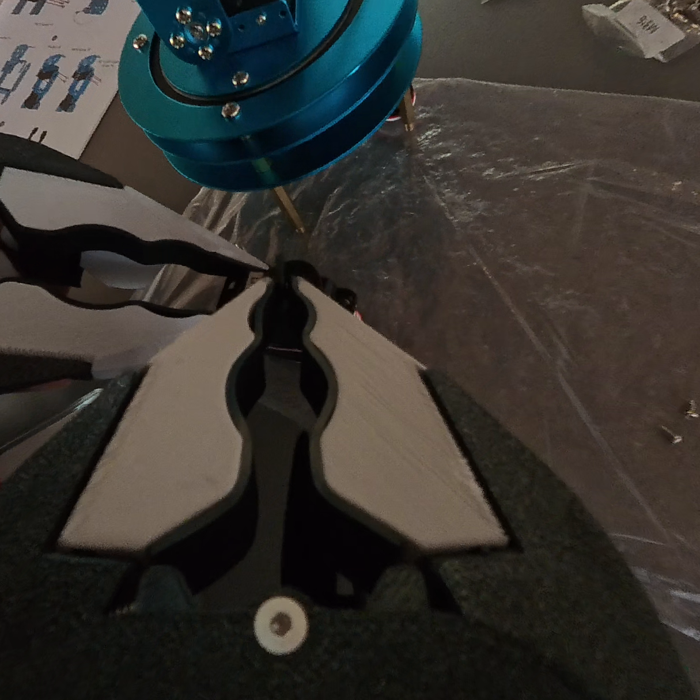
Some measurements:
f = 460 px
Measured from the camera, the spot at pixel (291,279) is 13.7cm away.
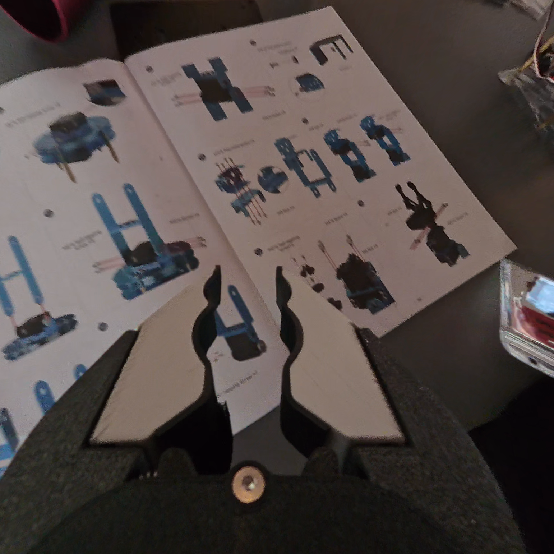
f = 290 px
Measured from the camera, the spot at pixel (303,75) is 27.1cm away.
